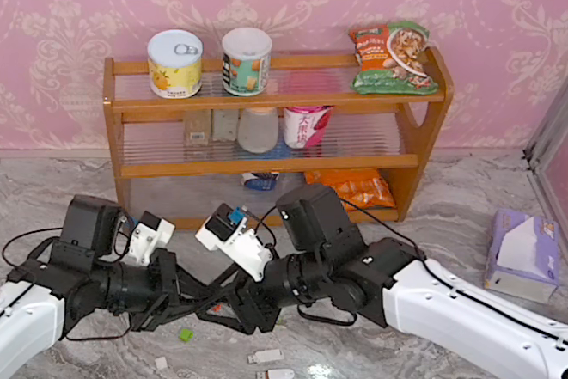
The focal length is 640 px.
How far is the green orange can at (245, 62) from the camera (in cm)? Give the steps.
Actual size ≈ 9.8 cm
Edges: (245, 26), (245, 98)
Apparent size = 98 − 26 = 72 px
Distance from the camera = focal length × actual size ÷ apparent size = 640 × 9.8 ÷ 72 = 87.1 cm
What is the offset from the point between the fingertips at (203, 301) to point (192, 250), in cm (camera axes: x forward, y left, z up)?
-6.4, 1.3, 6.9
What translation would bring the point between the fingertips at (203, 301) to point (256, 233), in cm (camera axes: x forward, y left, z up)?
-7.8, -6.1, 8.9
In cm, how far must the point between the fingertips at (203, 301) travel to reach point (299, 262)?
15.4
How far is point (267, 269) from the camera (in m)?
0.746
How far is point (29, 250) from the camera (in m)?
0.702
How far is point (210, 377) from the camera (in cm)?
94.4
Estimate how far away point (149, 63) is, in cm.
87.6
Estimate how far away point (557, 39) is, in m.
1.064
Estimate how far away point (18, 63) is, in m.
1.099
